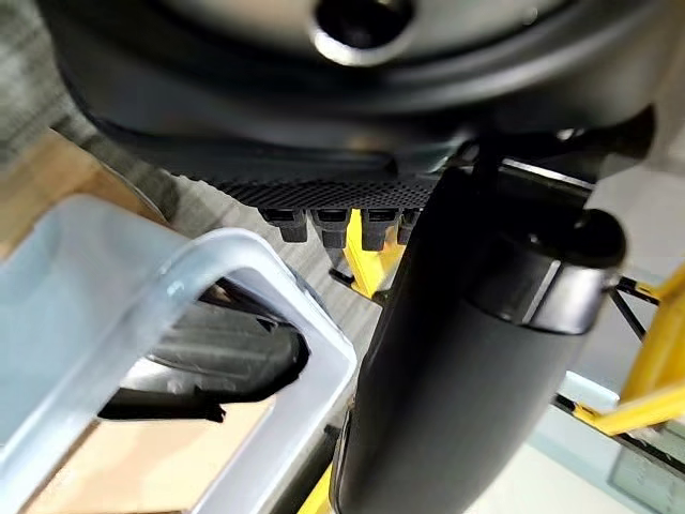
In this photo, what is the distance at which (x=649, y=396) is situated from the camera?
73.9cm

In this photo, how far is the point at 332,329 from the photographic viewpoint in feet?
1.521

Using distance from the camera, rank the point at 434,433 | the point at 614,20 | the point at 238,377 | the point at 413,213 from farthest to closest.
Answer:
the point at 238,377 → the point at 413,213 → the point at 434,433 → the point at 614,20

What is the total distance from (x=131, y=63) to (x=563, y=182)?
0.068 meters

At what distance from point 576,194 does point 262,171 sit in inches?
2.20

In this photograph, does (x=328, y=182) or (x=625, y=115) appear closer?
(x=625, y=115)

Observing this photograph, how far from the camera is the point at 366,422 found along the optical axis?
0.070m

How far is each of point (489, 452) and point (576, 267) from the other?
38 mm

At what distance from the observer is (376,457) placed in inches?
2.74

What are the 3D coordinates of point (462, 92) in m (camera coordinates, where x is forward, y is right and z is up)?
(0.046, 0.015, 0.026)

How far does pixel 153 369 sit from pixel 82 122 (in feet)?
1.430

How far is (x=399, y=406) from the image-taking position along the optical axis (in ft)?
0.206

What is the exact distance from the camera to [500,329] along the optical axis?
0.167ft

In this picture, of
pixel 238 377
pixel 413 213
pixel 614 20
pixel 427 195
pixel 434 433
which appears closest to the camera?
pixel 614 20

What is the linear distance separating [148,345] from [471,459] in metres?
0.227

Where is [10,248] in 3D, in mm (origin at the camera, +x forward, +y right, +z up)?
(398, -432, 29)

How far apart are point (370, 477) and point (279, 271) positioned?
226mm

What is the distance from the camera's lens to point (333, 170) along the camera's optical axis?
61 mm

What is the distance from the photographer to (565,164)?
2.08 inches

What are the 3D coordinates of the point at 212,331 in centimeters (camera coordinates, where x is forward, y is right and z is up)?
(35.5, -15.8, -6.5)

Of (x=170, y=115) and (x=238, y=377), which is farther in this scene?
(x=238, y=377)

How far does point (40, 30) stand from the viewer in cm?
41.6

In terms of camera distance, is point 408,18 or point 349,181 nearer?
point 408,18
